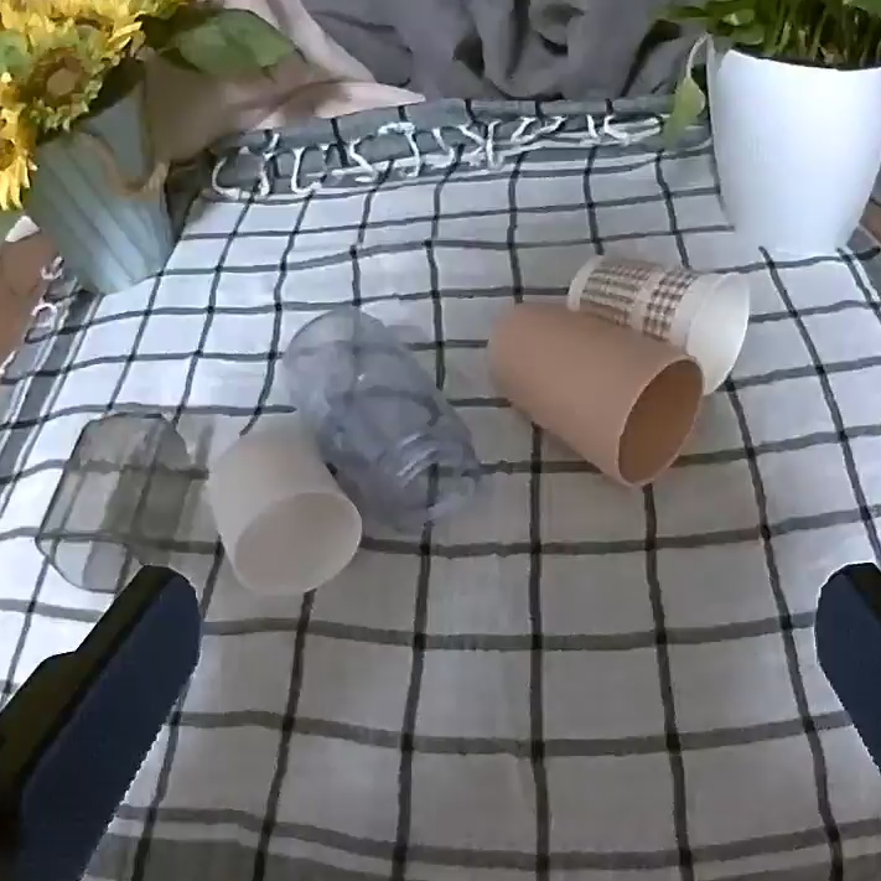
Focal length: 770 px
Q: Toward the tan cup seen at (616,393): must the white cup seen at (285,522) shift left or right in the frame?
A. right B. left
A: A
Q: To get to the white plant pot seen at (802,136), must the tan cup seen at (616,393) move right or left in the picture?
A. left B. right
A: B
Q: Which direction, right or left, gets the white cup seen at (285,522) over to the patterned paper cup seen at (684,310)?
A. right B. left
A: A
